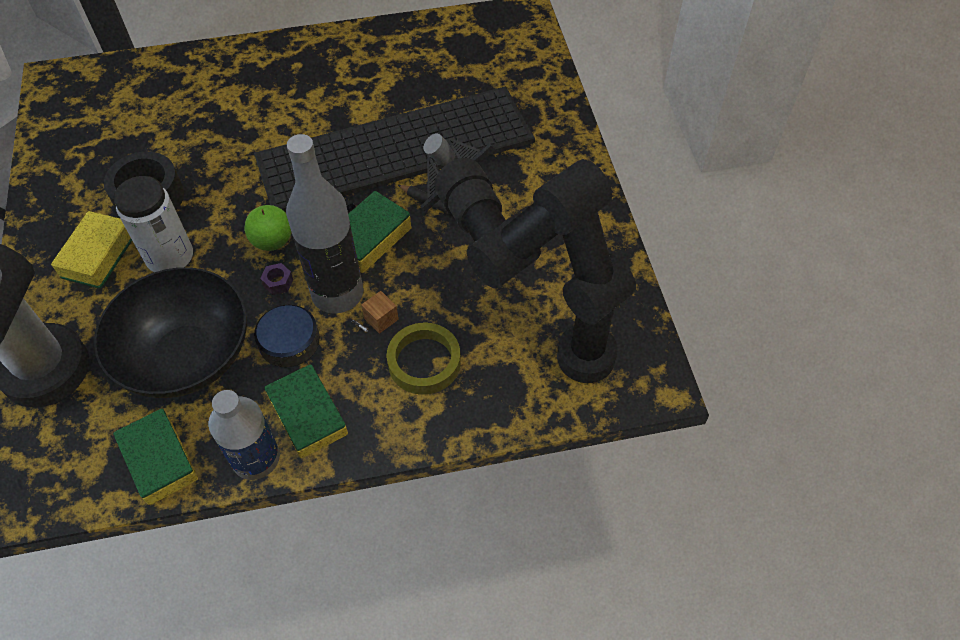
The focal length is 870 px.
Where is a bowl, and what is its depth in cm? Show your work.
Location: (171, 332)
Edges: (95, 332), (245, 332)
Apparent span = 245 - 95 = 150 px
Real span ≈ 19.4 cm
Distance from the camera = focal length * real span / apparent span = 870 * 19.4 / 150 = 112.5 cm
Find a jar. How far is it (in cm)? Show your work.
Location: (153, 223)
Edges: (130, 178), (174, 267)
Apparent span = sqrt((174 - 130)^2 + (267 - 178)^2) = 99 px
Real span ≈ 14.0 cm
Distance from the camera = focal length * real span / apparent span = 870 * 14.0 / 99 = 123.0 cm
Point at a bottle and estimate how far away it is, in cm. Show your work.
Location: (322, 233)
Edges: (292, 231), (347, 215)
Apparent span = sqrt((347 - 292)^2 + (231 - 215)^2) = 57 px
Real span ≈ 7.1 cm
Distance from the camera = focal length * real span / apparent span = 870 * 7.1 / 57 = 108.4 cm
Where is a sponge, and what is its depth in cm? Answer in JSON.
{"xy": [155, 456], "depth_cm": 108.5}
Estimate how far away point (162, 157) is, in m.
1.337
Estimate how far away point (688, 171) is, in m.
2.254
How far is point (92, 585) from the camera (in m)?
1.682
